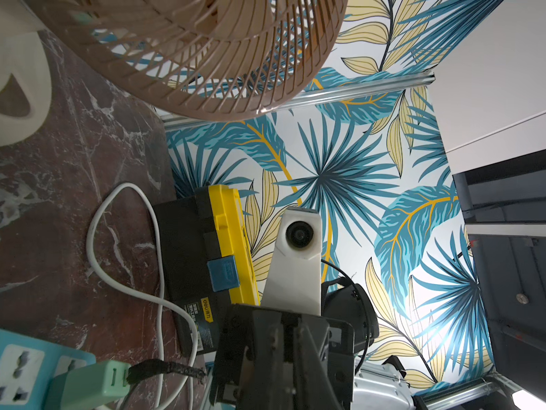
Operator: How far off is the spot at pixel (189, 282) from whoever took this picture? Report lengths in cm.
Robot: I'd estimate 50.9 cm.
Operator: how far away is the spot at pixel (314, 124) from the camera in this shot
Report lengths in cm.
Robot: It's 79.3 cm away.
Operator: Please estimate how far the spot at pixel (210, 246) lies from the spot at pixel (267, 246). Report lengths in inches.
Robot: Straight line: 11.1 in.
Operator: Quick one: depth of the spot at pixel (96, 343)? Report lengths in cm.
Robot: I'd estimate 30.3 cm.
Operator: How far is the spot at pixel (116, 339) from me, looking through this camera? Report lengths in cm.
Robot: About 34.0 cm from the camera.
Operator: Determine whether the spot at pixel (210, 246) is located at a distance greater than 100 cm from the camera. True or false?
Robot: false
